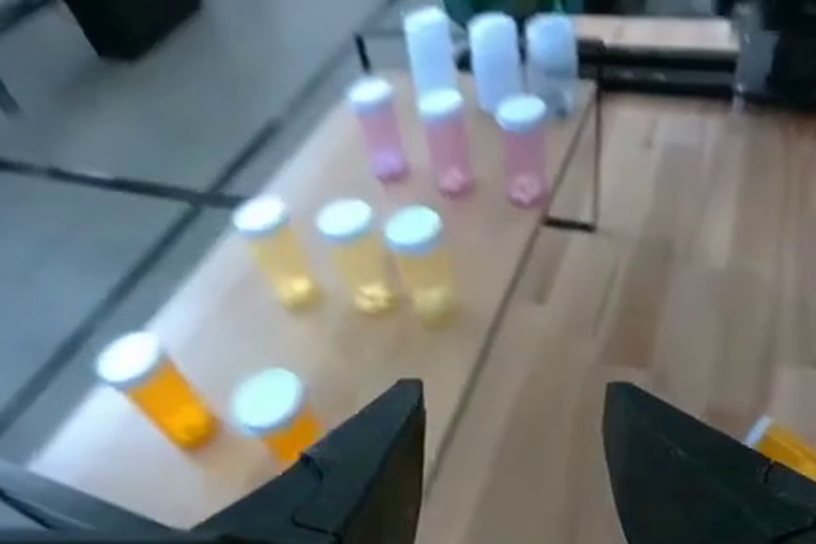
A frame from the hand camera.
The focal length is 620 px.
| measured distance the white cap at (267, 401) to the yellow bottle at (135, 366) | 6.5 centimeters |
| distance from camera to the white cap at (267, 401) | 23.2 centimeters |
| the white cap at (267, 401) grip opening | 2.8 centimeters |
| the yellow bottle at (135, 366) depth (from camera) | 25.2 centimeters |
